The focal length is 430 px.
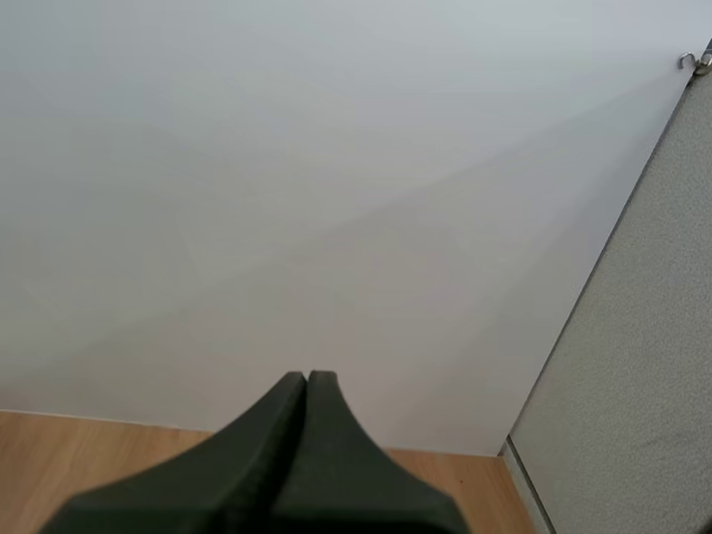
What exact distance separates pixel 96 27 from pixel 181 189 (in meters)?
0.167

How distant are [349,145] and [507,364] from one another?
407 mm

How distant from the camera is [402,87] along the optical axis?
1.489ft

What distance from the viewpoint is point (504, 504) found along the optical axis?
0.661 metres

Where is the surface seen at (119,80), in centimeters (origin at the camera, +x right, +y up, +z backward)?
(-23.8, 19.0, -42.5)

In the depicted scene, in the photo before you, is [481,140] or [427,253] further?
[427,253]

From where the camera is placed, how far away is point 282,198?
1.634ft

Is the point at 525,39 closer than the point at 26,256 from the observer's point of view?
Yes

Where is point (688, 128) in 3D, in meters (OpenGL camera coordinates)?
(0.369, 0.160, -0.478)

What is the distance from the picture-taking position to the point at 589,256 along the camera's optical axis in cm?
57.8

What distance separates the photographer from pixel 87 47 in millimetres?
408

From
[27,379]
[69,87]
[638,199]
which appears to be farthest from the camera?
[27,379]

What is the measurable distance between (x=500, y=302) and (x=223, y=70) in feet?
1.459

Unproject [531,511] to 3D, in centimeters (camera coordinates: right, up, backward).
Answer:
(26.2, -36.5, -65.0)

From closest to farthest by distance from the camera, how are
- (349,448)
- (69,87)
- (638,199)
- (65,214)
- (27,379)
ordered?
(349,448) → (69,87) → (65,214) → (638,199) → (27,379)

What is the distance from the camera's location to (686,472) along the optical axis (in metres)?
0.431

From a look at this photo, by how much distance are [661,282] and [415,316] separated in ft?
0.958

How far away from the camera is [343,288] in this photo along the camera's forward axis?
56.3cm

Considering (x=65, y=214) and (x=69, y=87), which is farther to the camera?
(x=65, y=214)

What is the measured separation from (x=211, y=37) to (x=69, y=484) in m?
0.568

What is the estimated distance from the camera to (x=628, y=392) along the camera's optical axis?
0.511 metres

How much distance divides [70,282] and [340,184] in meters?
0.354

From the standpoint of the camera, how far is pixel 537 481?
2.130ft
